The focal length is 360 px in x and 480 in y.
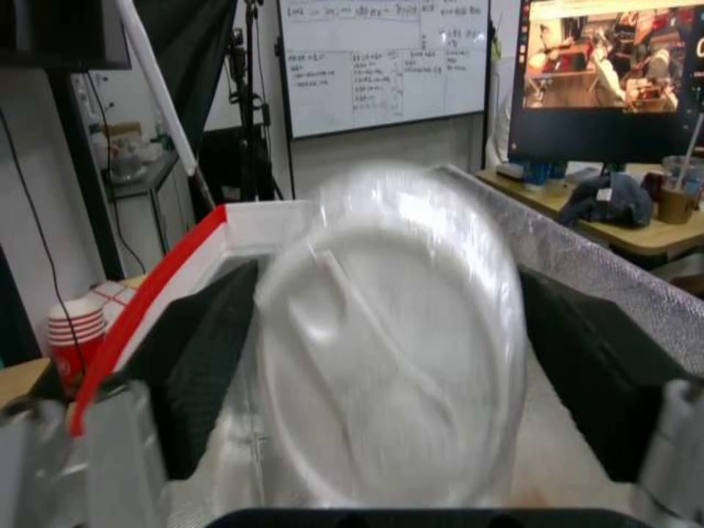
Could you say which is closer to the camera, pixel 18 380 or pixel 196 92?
pixel 18 380

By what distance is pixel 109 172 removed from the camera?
1422 millimetres

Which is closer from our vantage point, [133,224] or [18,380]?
[18,380]

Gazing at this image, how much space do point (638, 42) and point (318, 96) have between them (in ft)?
5.461

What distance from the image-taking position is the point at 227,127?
246.3cm

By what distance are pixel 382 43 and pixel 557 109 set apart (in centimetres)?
146.0

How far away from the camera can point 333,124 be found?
2352 millimetres

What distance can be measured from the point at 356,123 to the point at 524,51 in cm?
140.4

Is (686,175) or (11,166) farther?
(686,175)

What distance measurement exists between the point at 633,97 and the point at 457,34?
1680mm

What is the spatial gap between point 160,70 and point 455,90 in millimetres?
2200

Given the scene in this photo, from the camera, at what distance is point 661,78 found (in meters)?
1.010

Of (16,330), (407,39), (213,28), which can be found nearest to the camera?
(16,330)

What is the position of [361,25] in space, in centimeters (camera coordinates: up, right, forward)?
(114.6, 4.9, 223.6)

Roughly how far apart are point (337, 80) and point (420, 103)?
2.113ft

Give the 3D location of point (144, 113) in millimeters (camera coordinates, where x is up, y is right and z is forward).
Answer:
(715, -1306, 2191)

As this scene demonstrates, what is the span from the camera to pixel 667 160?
1.046m

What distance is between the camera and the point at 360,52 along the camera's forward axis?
2.275m

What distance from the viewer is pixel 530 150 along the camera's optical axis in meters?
1.191

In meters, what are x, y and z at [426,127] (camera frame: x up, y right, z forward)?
(0.827, 0.583, 2.826)

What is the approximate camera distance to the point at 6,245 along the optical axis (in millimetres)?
689

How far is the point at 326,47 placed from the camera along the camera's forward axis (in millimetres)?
2197

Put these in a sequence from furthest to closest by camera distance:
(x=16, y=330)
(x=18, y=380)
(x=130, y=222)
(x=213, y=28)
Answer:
1. (x=130, y=222)
2. (x=213, y=28)
3. (x=16, y=330)
4. (x=18, y=380)
